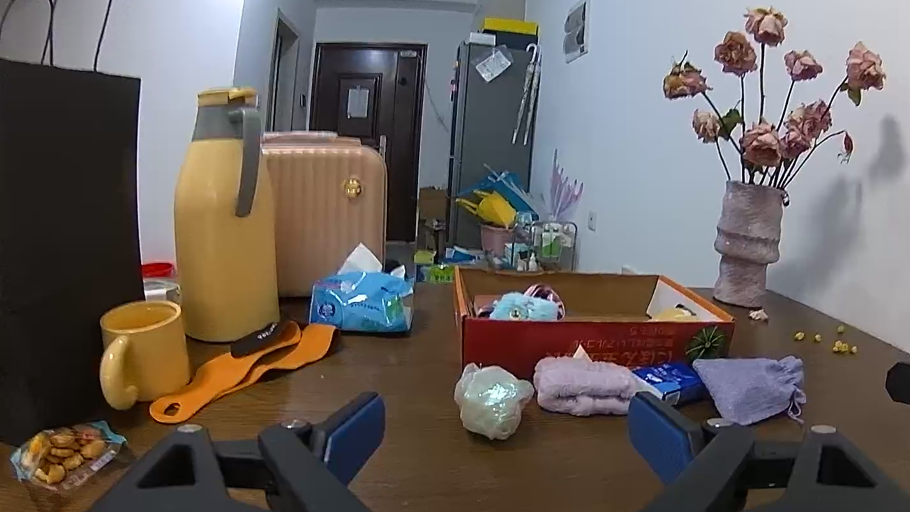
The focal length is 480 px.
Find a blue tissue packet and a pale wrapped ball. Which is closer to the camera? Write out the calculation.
Blue tissue packet: pixel (361, 303), depth ≈ 58.2 cm
Pale wrapped ball: pixel (493, 399), depth ≈ 37.4 cm
Compare the depths: 37.4 < 58.2
Closer: pale wrapped ball
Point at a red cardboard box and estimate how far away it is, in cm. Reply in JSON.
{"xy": [594, 345], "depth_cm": 50.5}
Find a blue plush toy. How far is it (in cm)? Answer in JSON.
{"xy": [530, 306], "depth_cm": 54.9}
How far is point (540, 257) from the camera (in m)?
2.31
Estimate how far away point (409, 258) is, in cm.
427.3
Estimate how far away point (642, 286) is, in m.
0.74
